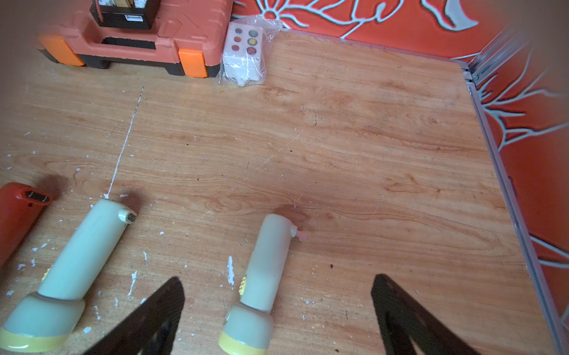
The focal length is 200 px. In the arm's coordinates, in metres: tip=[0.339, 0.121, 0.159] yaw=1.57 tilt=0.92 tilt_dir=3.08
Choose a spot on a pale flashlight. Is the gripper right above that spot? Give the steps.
Pale flashlight: at (268, 261)
Going straight down, the gripper lands at: (269, 282)
Error right in the picture ≈ -0.002 m
Error up in the picture ≈ 0.018 m
Picture right, in the arm's axes = (cos(yaw), sin(yaw)) = (cos(1.57), sin(1.57)) = (0.001, 1.000)
Picture up, in the arm's axes = (-sin(yaw), cos(yaw)) = (-1.000, 0.001)
Move = error right · picture right + error up · picture up = -0.002 · (0.001, 1.000) + 0.018 · (-1.000, 0.001) = (-0.018, -0.002) m
New position = tip + move = (0.339, 0.121) + (-0.018, -0.002) = (0.321, 0.119) m
Distance to move = √((-0.018)² + (-0.002)²) = 0.018 m
Lined up (within 0.02 m)? 0.018 < 0.02, so yes
